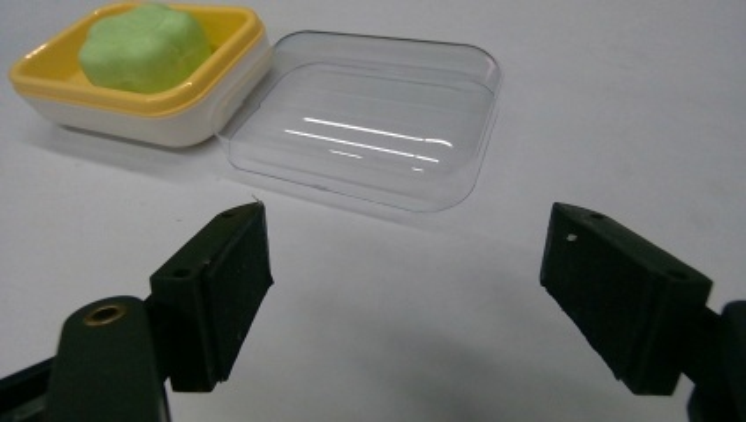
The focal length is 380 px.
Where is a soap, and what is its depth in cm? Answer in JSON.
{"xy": [145, 48], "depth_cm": 19.3}
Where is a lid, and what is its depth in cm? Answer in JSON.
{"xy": [365, 118], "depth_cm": 20.4}
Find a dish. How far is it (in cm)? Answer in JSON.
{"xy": [152, 125], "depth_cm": 18.6}
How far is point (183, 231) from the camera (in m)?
0.173
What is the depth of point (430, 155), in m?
0.182
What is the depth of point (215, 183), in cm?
19.0
